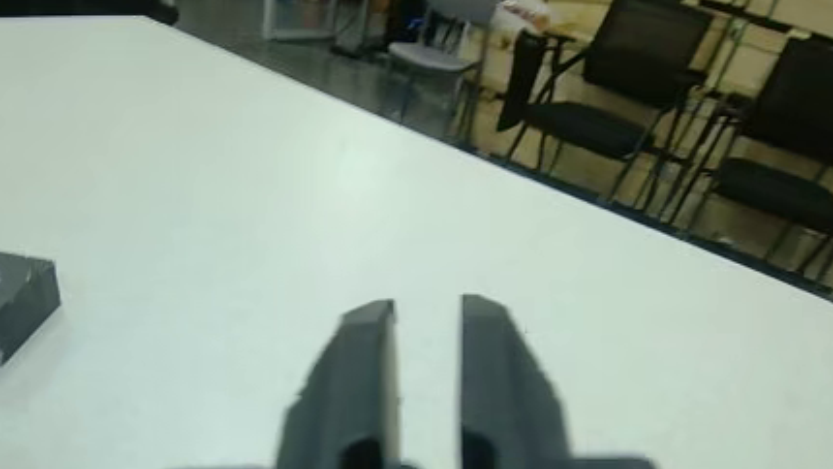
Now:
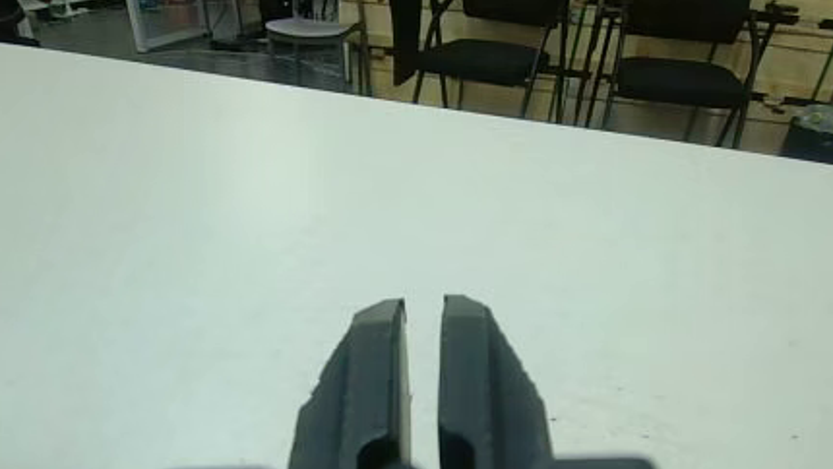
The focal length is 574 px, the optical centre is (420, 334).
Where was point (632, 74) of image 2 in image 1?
[735, 175]
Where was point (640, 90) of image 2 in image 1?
[738, 191]
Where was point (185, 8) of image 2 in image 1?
[316, 8]
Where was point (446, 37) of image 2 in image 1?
[558, 96]
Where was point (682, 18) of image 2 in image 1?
[800, 133]
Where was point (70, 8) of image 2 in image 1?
out of view
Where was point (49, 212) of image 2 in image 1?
[170, 220]
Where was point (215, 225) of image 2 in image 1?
[323, 274]
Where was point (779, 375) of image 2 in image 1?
out of view
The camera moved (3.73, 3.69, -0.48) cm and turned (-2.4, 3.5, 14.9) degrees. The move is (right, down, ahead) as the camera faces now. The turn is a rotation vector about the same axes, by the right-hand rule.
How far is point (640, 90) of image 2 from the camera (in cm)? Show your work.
Same point in image 1: (738, 191)
Lens distortion: small
Without the rotation = (738, 191) rotated by (2.4, -3.5, -14.9) degrees = (649, 98)
Disparity in x = 649 - 640 = 9 px, too small to triangulate
Depth by eye ≈ 200.7 cm
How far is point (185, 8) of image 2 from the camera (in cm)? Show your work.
Same point in image 1: (316, 8)
Lens distortion: small
Without the rotation = (316, 8) rotated by (2.4, -3.5, -14.9) degrees = (189, 14)
Disparity in y = 14 - 8 = 6 px, too small to triangulate
Depth by eye ≈ 374.5 cm
